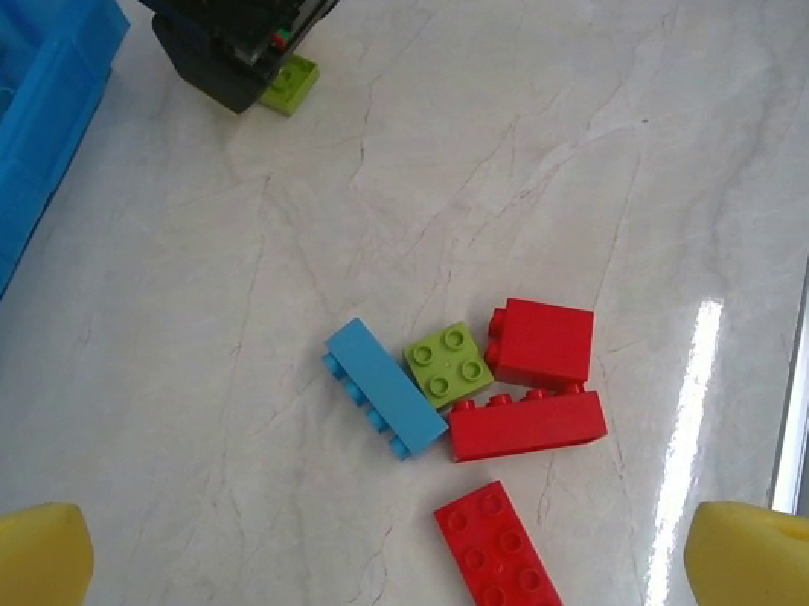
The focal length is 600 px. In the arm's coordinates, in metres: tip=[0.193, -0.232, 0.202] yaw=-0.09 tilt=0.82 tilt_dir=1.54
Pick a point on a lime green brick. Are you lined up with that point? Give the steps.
Lime green brick: pixel (294, 79)
Going straight down, the gripper lands at: (413, 535)
Error right in the image ~ -0.060 m
Error up in the image ~ 0.240 m
Image right, in the arm's axes = (cos(yaw), sin(yaw)) = (cos(-0.09), sin(-0.09)) = (0.996, -0.090)
Image up, in the arm's axes = (-sin(yaw), cos(yaw)) = (0.090, 0.996)
Move = error right * image right + error up * image up = -0.060 * (0.996, -0.090) + 0.240 * (0.090, 0.996) = (-0.038, 0.244) m
New position = tip + move = (0.193, -0.232) + (-0.038, 0.244) = (0.155, 0.012) m
Length of the move = sqrt((-0.038)**2 + 0.244**2) = 0.247 m
Lined up (within 0.02 m)? 0.247 >= 0.02, so no
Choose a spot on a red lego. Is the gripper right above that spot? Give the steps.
Red lego: pixel (515, 596)
Going straight down, the gripper lands at: (413, 535)
Error right in the image ~ 0.041 m
Error up in the image ~ -0.023 m
Image right, in the arm's axes = (cos(yaw), sin(yaw)) = (cos(-0.09), sin(-0.09)) = (0.996, -0.090)
Image up, in the arm's axes = (-sin(yaw), cos(yaw)) = (0.090, 0.996)
Move = error right * image right + error up * image up = 0.041 * (0.996, -0.090) + (-0.023) * (0.090, 0.996) = (0.039, -0.027) m
New position = tip + move = (0.193, -0.232) + (0.039, -0.027) = (0.232, -0.259) m
Length of the move = sqrt(0.039**2 + (-0.027)**2) = 0.047 m
Lined up (within 0.02 m)? 0.047 >= 0.02, so no
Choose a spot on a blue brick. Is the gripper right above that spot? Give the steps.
Blue brick: pixel (377, 382)
Going straight down, the gripper lands at: (413, 535)
Error right in the image ~ -0.014 m
Error up in the image ~ 0.062 m
Image right, in the arm's axes = (cos(yaw), sin(yaw)) = (cos(-0.09), sin(-0.09)) = (0.996, -0.090)
Image up, in the arm's axes = (-sin(yaw), cos(yaw)) = (0.090, 0.996)
Move = error right * image right + error up * image up = -0.014 * (0.996, -0.090) + 0.062 * (0.090, 0.996) = (-0.008, 0.063) m
New position = tip + move = (0.193, -0.232) + (-0.008, 0.063) = (0.185, -0.169) m
Length of the move = sqrt((-0.008)**2 + 0.063**2) = 0.064 m
Lined up (within 0.02 m)? 0.064 >= 0.02, so no
